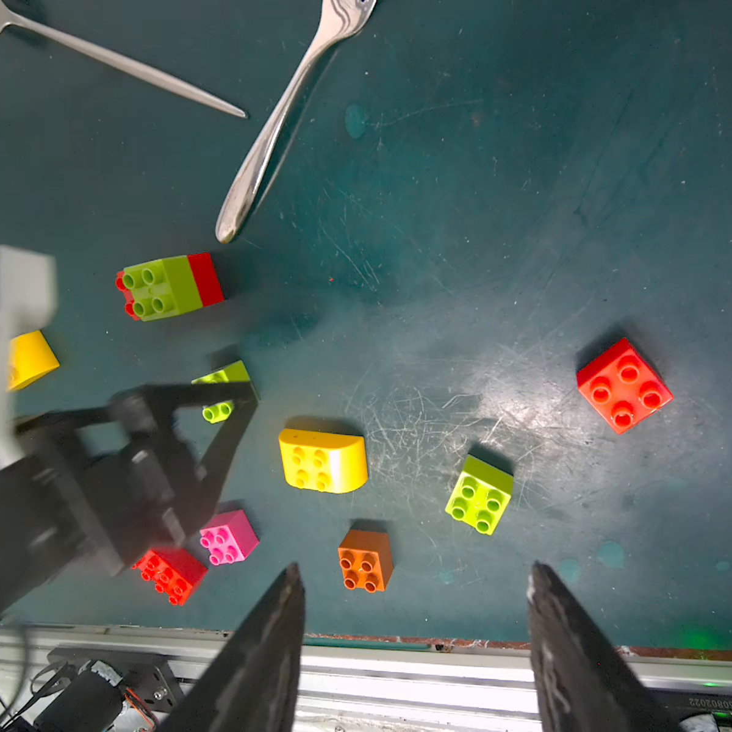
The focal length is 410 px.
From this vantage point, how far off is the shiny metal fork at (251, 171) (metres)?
0.244 m
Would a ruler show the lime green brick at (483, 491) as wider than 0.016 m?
Yes
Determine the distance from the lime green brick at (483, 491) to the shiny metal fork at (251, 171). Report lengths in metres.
0.224 m
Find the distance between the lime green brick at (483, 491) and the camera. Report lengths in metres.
0.242 m
